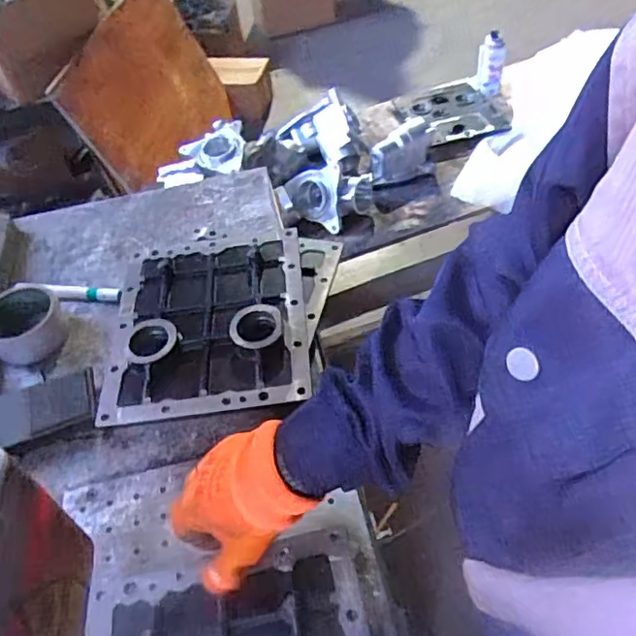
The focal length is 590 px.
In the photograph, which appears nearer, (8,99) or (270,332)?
(270,332)

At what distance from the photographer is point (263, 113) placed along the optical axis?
2573mm

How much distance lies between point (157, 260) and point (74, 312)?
0.120 metres

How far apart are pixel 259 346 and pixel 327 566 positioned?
0.210 meters

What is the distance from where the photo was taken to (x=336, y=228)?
3.830 ft

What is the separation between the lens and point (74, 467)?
0.587m

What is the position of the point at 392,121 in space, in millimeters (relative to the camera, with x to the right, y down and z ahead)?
(182, -482, 1411)

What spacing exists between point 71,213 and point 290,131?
604mm

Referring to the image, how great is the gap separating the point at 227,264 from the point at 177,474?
0.245m

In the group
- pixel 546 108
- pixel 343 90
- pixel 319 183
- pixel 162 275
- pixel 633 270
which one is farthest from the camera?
pixel 343 90

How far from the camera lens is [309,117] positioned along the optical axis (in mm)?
1294

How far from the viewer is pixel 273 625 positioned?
18.27 inches

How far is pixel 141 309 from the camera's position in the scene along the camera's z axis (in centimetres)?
65.7

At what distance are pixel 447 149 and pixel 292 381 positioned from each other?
2.858ft

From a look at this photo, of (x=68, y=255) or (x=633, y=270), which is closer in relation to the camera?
(x=633, y=270)

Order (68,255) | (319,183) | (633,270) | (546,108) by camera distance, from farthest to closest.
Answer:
(546,108), (319,183), (68,255), (633,270)

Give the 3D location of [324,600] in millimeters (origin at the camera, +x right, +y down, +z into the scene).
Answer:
(5, 215, 476)

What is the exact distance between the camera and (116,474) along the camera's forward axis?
1.913 feet

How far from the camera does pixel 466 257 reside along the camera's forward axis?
381 mm

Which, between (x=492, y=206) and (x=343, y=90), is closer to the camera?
(x=492, y=206)

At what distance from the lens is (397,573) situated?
103.5 cm

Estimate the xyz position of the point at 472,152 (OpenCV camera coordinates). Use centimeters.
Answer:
(33.8, -36.2, 126.5)

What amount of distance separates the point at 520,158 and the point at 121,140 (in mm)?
1161
